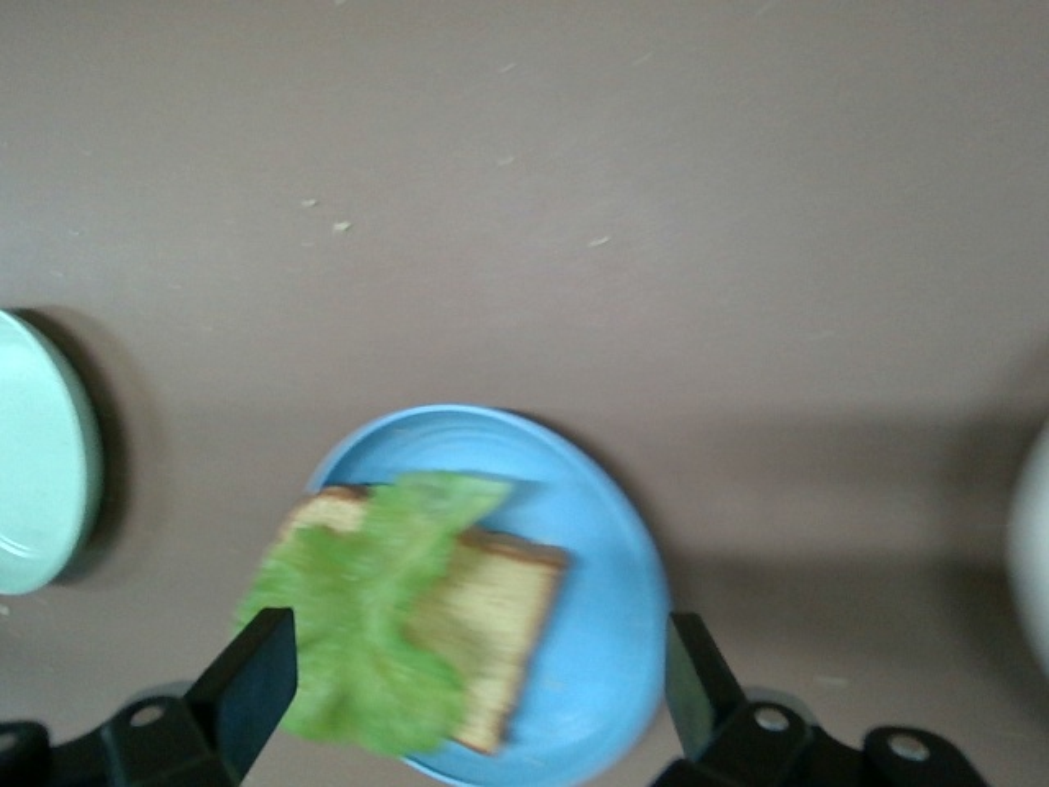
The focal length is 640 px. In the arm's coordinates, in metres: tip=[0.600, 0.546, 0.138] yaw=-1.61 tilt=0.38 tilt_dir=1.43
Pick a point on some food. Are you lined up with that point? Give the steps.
Food: at (476, 687)
Going straight down, the gripper lands at: (612, 504)
Offset right in the image ≈ -0.059 m
Offset up in the image ≈ -0.084 m
Image right, in the arm's axes = (cos(yaw), sin(yaw)) = (cos(-1.61), sin(-1.61)) = (-0.039, -0.999)
Image up, in the arm's axes = (-sin(yaw), cos(yaw)) = (0.999, -0.039)
Move = offset right · image right + offset up · image up = -0.059 · (-0.039, -0.999) + (-0.084) · (0.999, -0.039) = (-0.082, 0.062) m
New position = tip + move = (0.600, 0.546) + (-0.082, 0.062) = (0.518, 0.608) m
Distance to move = √((-0.082)² + 0.062²) = 0.103 m
Lined up (within 0.02 m)? 0.103 ≥ 0.02, so no
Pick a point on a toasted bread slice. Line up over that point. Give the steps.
Toasted bread slice: at (500, 632)
Going straight down, the gripper lands at: (612, 504)
Offset right in the image ≈ -0.048 m
Offset up in the image ≈ -0.058 m
Image right, in the arm's axes = (cos(yaw), sin(yaw)) = (cos(-1.61), sin(-1.61)) = (-0.039, -0.999)
Image up, in the arm's axes = (-sin(yaw), cos(yaw)) = (0.999, -0.039)
Move = offset right · image right + offset up · image up = -0.048 · (-0.039, -0.999) + (-0.058) · (0.999, -0.039) = (-0.056, 0.050) m
New position = tip + move = (0.600, 0.546) + (-0.056, 0.050) = (0.544, 0.596) m
Distance to move = √((-0.056)² + 0.050²) = 0.075 m
Already lined up (within 0.02 m)? 0.075 ≥ 0.02, so no
